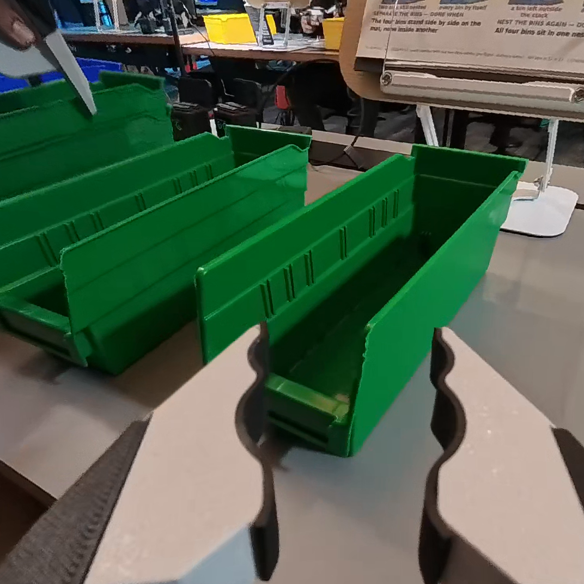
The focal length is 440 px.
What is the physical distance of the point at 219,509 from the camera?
70mm

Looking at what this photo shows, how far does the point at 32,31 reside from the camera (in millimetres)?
438

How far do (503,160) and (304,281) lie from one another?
0.696 ft

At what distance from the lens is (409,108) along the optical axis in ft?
10.840

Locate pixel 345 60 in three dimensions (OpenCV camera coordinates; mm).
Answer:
(68, -248, 534)

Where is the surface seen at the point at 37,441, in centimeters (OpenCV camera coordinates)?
(-15.4, 9.7, 28.6)

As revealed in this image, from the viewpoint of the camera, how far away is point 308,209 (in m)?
0.302

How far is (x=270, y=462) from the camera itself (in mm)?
251

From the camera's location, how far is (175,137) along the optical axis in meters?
0.886

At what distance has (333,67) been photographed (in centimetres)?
217.7

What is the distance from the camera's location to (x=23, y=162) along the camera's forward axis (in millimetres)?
448

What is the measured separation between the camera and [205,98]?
0.881m

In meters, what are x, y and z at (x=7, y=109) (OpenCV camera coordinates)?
(-0.269, -0.168, 0.515)
